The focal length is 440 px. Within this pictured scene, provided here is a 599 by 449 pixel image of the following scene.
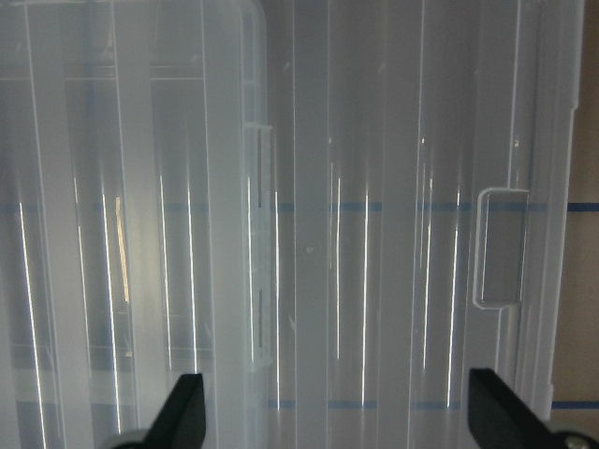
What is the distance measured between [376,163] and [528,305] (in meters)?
0.241

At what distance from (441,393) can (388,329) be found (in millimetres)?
103

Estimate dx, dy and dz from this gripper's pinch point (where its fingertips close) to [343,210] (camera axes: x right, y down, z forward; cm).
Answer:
(3.5, -7.4, 33.0)

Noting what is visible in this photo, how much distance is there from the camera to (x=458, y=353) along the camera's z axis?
51.2 centimetres

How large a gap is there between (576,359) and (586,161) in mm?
231

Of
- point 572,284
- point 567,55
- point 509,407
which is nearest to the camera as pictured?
point 509,407

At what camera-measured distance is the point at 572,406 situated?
0.518m

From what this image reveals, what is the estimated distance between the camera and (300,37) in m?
0.463

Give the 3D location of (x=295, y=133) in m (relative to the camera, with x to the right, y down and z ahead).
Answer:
(-0.007, -0.100, 0.478)

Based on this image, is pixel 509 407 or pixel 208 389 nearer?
pixel 509 407

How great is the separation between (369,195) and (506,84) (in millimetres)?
187

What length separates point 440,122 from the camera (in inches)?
18.64

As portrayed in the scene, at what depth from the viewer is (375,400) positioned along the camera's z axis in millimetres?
524

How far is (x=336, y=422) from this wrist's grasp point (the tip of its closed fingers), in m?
0.413

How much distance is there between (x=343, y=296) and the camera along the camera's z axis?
50.5 centimetres

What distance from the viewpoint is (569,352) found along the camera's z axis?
0.508 m

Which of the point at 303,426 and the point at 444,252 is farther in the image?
the point at 303,426

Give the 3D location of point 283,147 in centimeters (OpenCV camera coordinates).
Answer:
(-2.0, -8.5, 48.1)

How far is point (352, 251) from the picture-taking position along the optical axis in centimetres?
49.7

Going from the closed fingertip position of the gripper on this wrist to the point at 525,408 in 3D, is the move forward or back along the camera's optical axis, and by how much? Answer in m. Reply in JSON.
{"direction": "back", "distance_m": 0.043}

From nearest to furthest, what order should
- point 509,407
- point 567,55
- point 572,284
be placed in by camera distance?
point 509,407 → point 567,55 → point 572,284

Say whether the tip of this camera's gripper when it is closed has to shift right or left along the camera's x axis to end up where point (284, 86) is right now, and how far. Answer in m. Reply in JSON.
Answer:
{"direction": "left", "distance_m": 0.031}

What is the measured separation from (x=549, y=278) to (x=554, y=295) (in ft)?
0.070

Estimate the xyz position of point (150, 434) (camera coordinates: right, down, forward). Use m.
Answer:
(-0.039, 0.054, 0.112)

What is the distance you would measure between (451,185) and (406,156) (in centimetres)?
6.0

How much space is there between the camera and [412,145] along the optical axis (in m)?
0.478

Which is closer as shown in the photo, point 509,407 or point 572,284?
point 509,407
